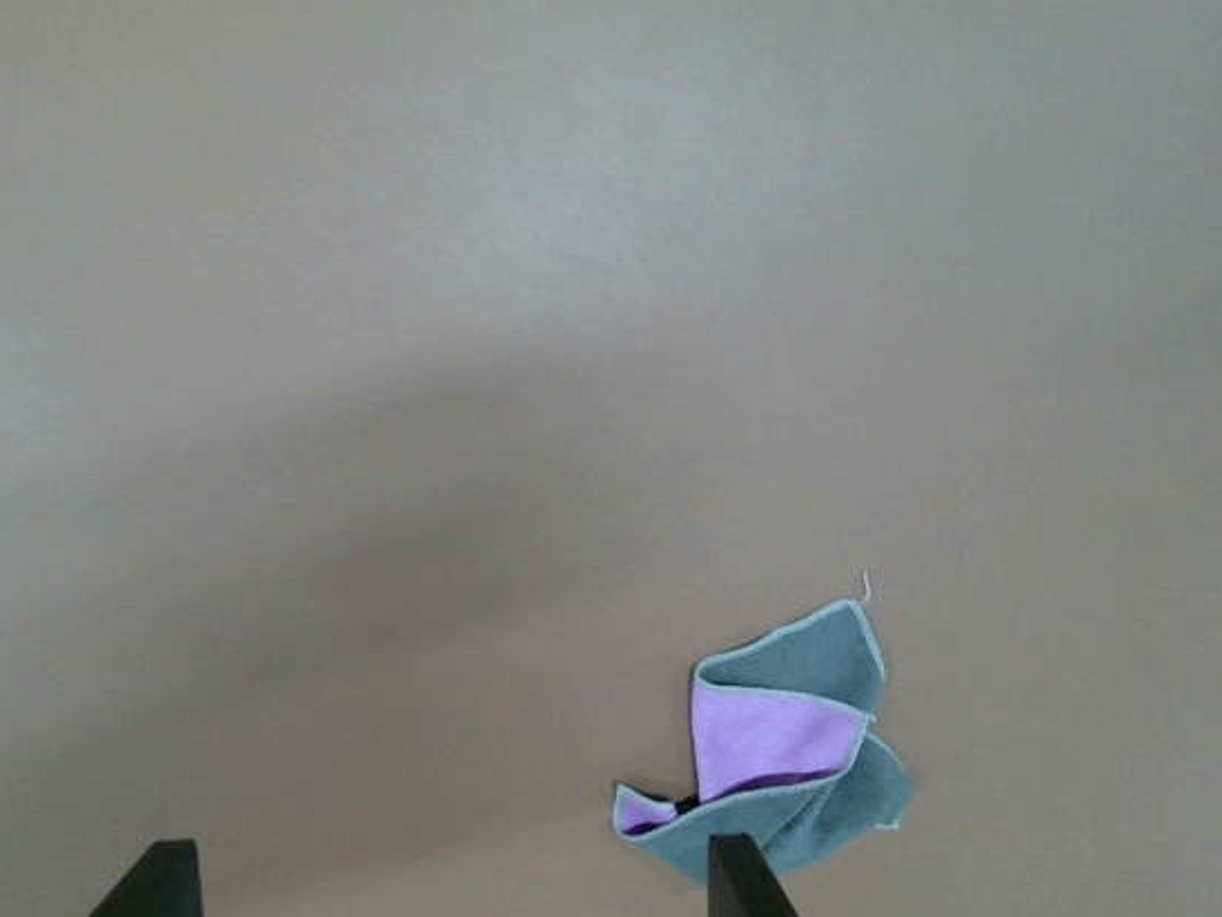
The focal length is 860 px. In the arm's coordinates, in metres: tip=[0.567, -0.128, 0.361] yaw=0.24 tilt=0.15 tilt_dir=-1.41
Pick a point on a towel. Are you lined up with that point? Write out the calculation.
Towel: at (775, 740)
Where the gripper would land: (497, 472)
Gap right in the picture ≈ 0.180 m
Gap up in the picture ≈ -0.181 m
Picture right, in the arm's axes = (cos(yaw), sin(yaw)) = (cos(0.24), sin(0.24)) = (0.971, 0.238)
Picture up, in the arm's axes = (-sin(yaw), cos(yaw)) = (-0.238, 0.971)
Move = gap right × picture right + gap up × picture up = 0.180 × (0.971, 0.238) + (-0.181) × (-0.238, 0.971) = (0.218, -0.133) m
New position = tip + move = (0.567, -0.128) + (0.218, -0.133) = (0.785, -0.261) m
Length of the move = √(0.218² + (-0.133)²) = 0.255 m
Lined up (within 0.02 m)? 0.255 ≥ 0.02, so no
